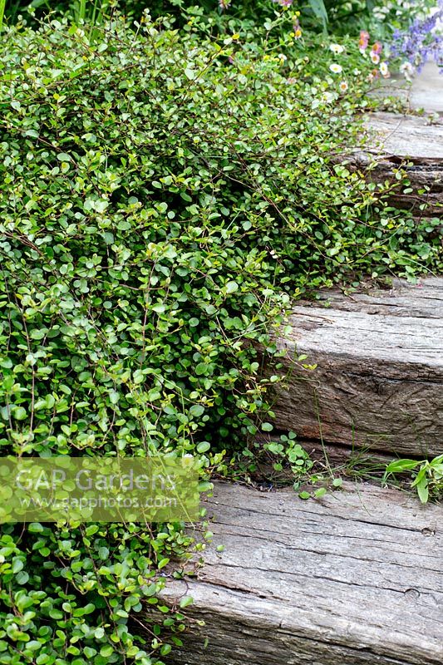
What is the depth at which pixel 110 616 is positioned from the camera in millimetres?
1433

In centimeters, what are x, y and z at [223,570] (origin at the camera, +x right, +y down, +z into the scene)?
(1, 59, 158)

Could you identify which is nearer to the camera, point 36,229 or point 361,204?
point 36,229

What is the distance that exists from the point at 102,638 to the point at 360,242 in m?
1.59

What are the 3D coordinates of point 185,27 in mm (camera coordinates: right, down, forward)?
(-136, -1156, 2406)

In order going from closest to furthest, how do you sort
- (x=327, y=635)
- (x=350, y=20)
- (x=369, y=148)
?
(x=327, y=635) < (x=369, y=148) < (x=350, y=20)

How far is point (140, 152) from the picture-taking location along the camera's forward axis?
6.69 ft

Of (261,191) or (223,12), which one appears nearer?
(261,191)

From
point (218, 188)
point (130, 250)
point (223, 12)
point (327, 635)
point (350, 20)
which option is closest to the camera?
point (327, 635)

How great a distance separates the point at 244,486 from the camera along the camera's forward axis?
1.92 meters

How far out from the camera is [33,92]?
196 cm

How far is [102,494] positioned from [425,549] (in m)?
0.85

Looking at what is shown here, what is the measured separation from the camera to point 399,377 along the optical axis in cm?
191

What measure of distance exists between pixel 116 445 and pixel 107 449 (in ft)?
0.13

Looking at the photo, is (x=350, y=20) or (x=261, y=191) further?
(x=350, y=20)

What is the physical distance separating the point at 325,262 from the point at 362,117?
2.81ft

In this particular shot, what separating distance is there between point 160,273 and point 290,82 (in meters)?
1.19

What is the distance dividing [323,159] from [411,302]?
61cm

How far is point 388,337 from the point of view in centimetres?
200

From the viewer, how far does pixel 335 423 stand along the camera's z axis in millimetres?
1981

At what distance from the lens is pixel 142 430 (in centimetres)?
155

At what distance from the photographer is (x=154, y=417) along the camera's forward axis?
1688mm

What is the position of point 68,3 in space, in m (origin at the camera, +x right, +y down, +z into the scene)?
(-0.79, -1.70, 3.28)
